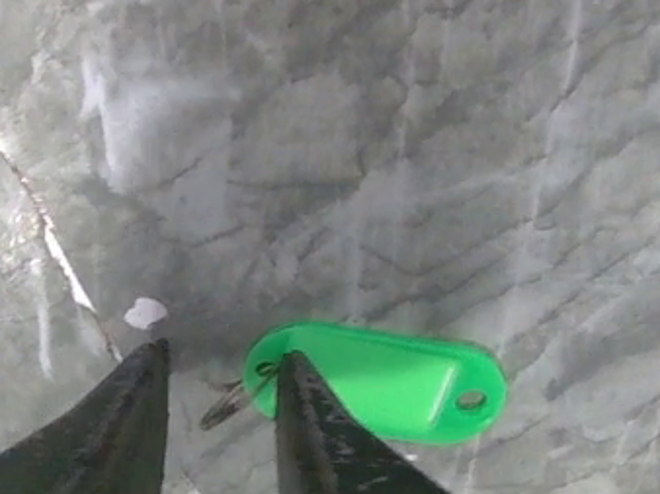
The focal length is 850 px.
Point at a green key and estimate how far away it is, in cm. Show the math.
Location: (414, 385)
Edge pixels: (244, 363), (503, 402)
Apparent span = √((503 - 244)² + (402 - 363)²) = 262 px
Actual span ≈ 4.9 cm
Distance = focal length · actual span / apparent span = 850 · 4.9 / 262 = 15.9 cm
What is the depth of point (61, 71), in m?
0.13
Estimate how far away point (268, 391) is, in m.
0.16
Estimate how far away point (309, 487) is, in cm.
8.6
